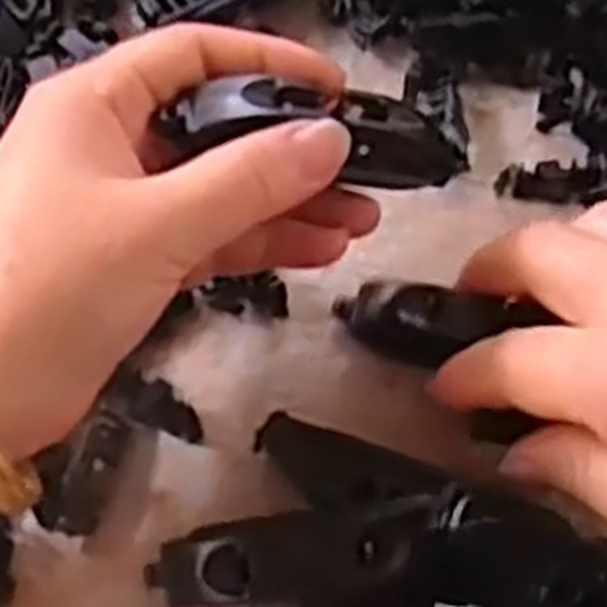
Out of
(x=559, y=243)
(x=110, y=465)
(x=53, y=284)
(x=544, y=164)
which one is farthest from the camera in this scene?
(x=544, y=164)

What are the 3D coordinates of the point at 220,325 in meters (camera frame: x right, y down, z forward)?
(-0.024, 0.006, 0.339)

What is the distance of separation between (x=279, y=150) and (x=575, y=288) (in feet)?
0.260

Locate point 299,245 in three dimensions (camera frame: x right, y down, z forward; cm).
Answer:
(-0.1, -1.5, 30.4)

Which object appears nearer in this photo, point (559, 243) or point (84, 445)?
point (559, 243)

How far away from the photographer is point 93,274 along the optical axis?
24.6 centimetres

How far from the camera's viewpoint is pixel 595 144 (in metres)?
0.359

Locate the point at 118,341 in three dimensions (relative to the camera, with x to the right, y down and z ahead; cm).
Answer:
(-4.0, 0.8, 25.6)

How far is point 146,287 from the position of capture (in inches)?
9.99

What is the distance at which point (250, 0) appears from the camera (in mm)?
390

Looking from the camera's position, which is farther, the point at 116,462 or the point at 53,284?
the point at 116,462

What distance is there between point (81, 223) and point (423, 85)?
0.157 m

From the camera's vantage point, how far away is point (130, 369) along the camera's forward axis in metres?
0.328

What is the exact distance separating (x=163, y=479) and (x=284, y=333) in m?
0.053

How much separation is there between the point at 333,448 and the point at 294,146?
0.082 metres

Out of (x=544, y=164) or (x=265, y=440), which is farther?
(x=544, y=164)

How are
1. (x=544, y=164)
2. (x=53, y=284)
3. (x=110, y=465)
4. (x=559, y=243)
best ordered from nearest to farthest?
(x=53, y=284), (x=559, y=243), (x=110, y=465), (x=544, y=164)

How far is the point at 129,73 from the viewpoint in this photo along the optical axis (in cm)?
27.4

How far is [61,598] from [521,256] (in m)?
0.146

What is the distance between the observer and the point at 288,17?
0.390 m

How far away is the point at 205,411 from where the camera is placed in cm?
32.7

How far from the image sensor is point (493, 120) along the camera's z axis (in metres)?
0.369

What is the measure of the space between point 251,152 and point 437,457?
10.4 cm
